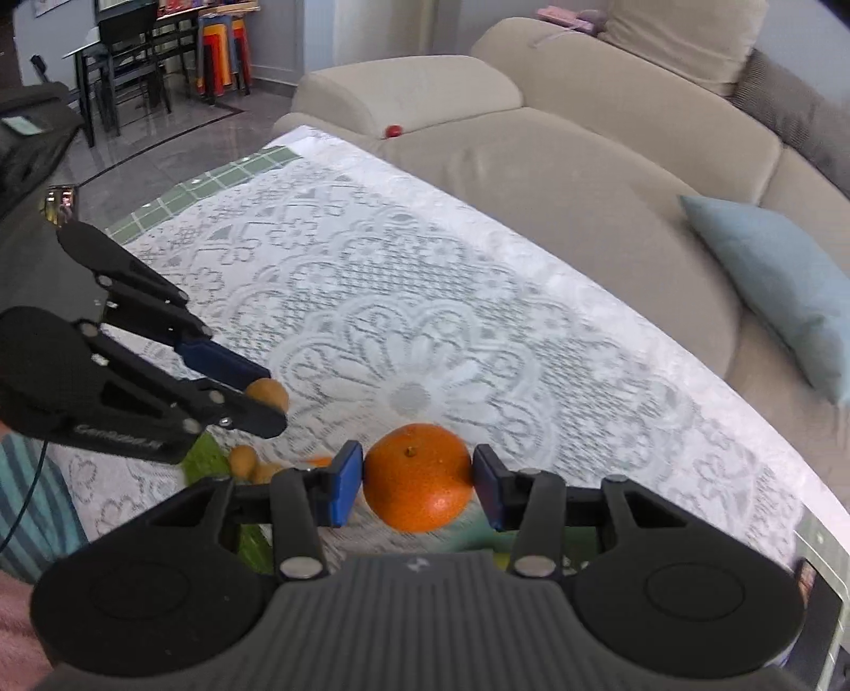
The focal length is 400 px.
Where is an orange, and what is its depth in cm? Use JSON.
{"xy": [417, 473], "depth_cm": 13.2}
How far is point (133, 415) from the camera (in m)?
0.102
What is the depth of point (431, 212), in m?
0.508
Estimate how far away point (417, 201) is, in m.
0.522
